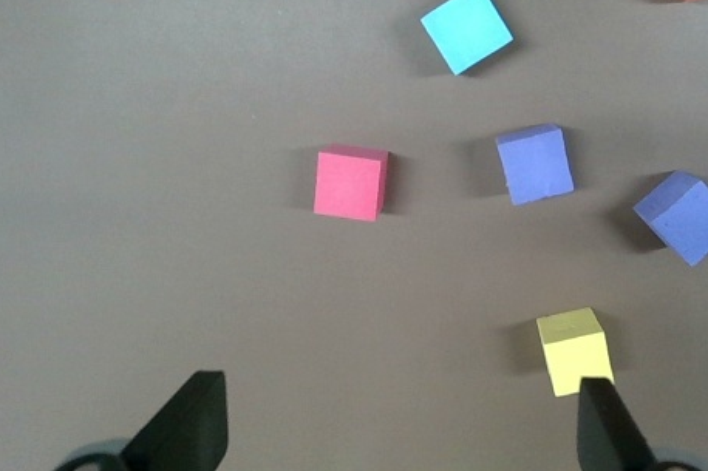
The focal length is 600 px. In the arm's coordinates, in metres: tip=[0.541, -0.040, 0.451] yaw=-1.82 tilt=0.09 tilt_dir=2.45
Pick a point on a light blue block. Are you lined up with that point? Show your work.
Light blue block: pixel (534, 153)
Spot straight below the gripper: (447, 168)
Offset right in the image: about 0.080 m
Offset up in the image: about 0.021 m
Image right, in the arm's axes = (cos(yaw), sin(yaw)) = (cos(-1.82), sin(-1.82)) = (-0.247, -0.969)
Image up, in the arm's axes = (-sin(yaw), cos(yaw)) = (0.969, -0.247)
Move = offset right * image right + offset up * image up = 0.080 * (-0.247, -0.969) + 0.021 * (0.969, -0.247) = (0.001, -0.083) m
Target = tip + move = (0.541, -0.040) + (0.001, -0.083) = (0.542, -0.123) m
Length of the move = sqrt(0.001^2 + (-0.083)^2) = 0.083 m
Lined up (within 0.02 m)? 0.083 >= 0.02, so no
